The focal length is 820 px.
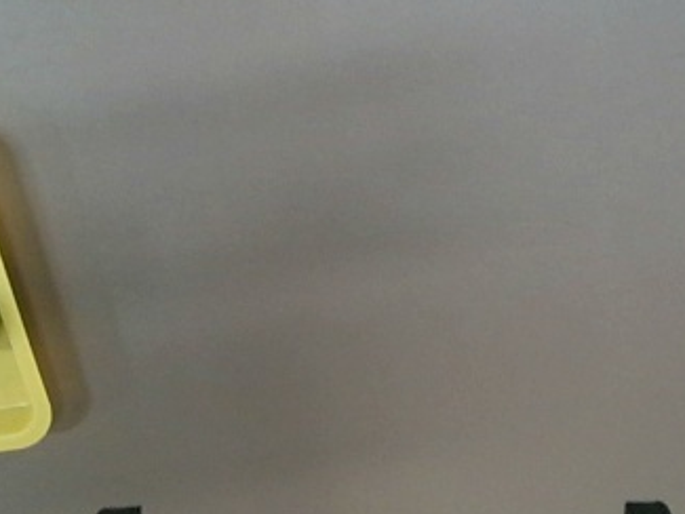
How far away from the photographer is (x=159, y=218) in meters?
0.64

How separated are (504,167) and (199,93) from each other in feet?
0.75

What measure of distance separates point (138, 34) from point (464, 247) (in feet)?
0.93

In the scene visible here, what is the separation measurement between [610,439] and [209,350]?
33.5 centimetres

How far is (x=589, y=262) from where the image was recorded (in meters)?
0.61

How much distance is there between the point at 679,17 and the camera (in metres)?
0.54

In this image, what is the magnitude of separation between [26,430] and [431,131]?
1.308 feet

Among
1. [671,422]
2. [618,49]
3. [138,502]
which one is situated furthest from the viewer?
[138,502]

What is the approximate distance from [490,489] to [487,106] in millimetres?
327

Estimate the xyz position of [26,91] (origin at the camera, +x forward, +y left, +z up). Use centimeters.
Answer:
(62.0, 22.9, 12.2)

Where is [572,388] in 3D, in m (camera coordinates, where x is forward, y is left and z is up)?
(0.648, -0.186, -0.106)

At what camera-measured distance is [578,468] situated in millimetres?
673

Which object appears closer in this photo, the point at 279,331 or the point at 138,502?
the point at 279,331

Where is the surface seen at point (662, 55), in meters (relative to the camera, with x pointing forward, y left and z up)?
(0.549, -0.226, 0.142)

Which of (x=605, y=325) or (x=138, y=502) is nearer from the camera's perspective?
(x=605, y=325)

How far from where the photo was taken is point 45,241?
0.66 meters

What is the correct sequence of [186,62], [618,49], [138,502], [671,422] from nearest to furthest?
[618,49]
[186,62]
[671,422]
[138,502]

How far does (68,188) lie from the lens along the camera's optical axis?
2.107 feet

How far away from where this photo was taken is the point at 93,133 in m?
0.62

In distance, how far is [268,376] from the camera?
0.68 meters

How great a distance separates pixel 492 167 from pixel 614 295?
0.464 ft

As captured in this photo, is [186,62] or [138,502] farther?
[138,502]

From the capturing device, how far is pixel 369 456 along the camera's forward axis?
2.272ft
